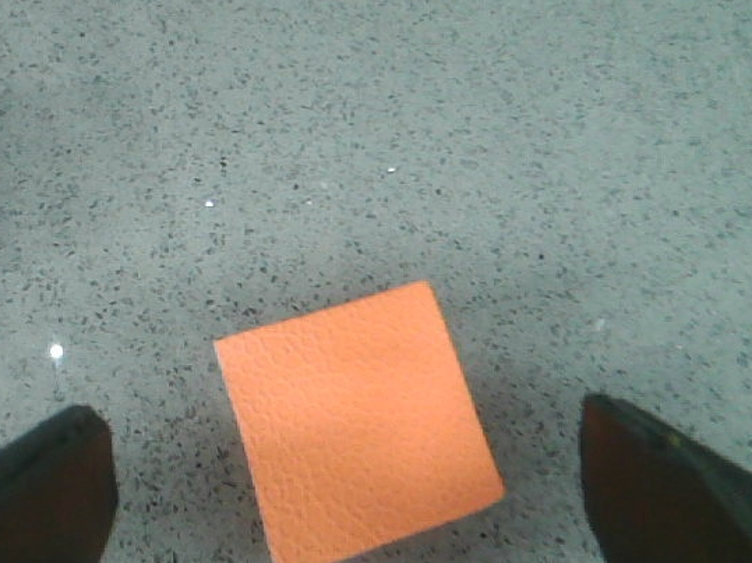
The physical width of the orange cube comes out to 5.7 cm.
